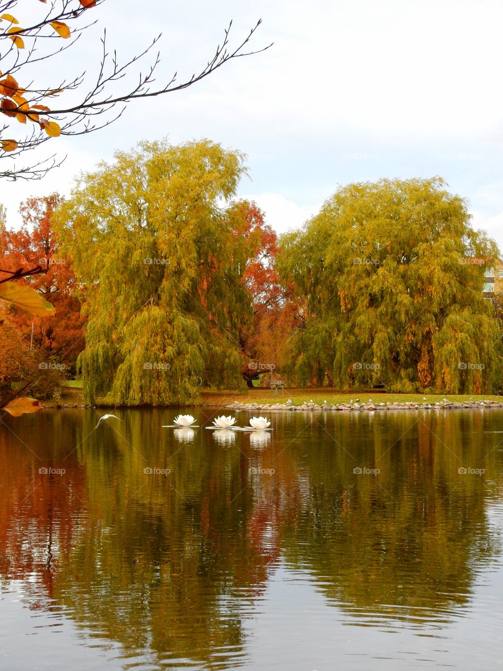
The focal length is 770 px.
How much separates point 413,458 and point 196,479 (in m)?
4.04

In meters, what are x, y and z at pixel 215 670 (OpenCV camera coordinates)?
(-0.18, 1.66, 3.82)

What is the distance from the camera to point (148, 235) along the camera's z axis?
26.1m

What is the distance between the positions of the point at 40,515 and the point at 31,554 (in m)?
1.66

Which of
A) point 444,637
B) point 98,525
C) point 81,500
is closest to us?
point 444,637

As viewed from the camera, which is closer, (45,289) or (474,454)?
(474,454)

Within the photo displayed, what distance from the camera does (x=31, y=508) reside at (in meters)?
8.09

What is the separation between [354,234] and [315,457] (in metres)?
18.0

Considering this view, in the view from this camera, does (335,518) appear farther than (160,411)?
No

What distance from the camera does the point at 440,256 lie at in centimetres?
2808

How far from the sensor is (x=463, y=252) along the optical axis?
2925 cm

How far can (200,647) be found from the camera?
13.6 feet

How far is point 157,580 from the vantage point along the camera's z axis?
5.42 meters

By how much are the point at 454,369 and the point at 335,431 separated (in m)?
10.6

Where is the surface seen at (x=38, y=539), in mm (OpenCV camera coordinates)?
(-1835, 1758, 6648)

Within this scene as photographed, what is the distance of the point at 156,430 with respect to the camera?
58.3 feet

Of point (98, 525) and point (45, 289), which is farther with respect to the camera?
point (45, 289)

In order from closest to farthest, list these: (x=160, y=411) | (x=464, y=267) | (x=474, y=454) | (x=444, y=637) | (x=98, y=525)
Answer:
(x=444, y=637) → (x=98, y=525) → (x=474, y=454) → (x=160, y=411) → (x=464, y=267)

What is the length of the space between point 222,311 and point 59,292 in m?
8.34

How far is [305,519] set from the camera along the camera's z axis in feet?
24.6

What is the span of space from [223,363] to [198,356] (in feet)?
6.79

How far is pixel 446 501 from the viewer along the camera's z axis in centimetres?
852

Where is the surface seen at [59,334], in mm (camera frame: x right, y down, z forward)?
(-7844, -32, 31609)
